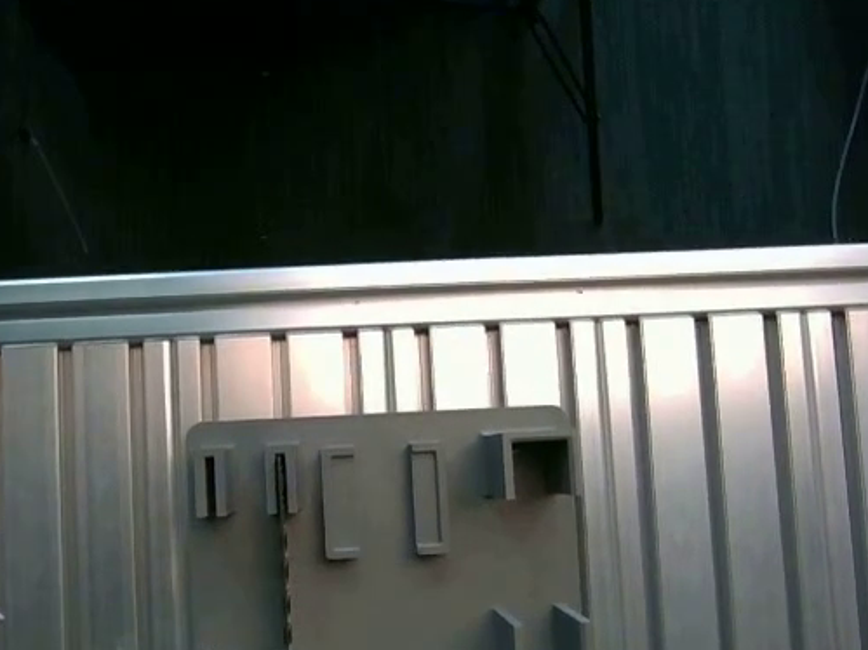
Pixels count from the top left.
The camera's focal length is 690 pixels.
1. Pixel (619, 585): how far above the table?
0.0 cm
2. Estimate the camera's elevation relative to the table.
38.1 cm
